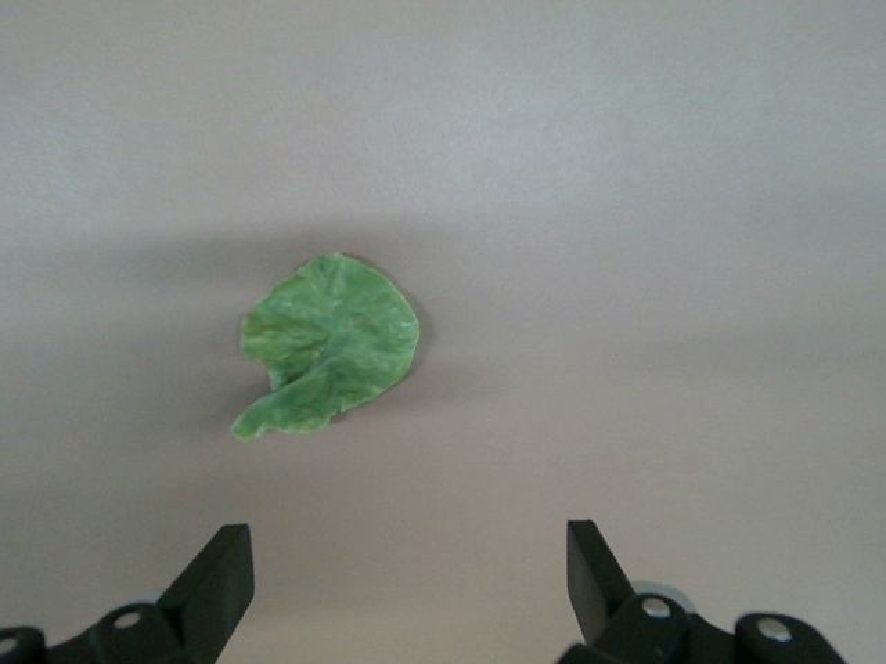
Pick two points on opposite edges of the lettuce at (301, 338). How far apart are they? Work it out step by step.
True size ~ 9.7 cm
Edges: (270, 291), (348, 408)
Size in pixels = sqrt((348 - 270)**2 + (408 - 291)**2) = 141 px
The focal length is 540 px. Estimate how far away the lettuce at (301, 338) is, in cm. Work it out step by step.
Depth = focal length * true size / size in pixels = 540 * 9.7 / 141 = 37.1 cm
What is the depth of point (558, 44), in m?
0.328
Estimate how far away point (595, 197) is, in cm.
35.3
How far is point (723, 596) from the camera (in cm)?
44.1
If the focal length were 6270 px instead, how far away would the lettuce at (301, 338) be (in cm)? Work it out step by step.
Depth = focal length * true size / size in pixels = 6270 * 9.7 / 141 = 431.3 cm
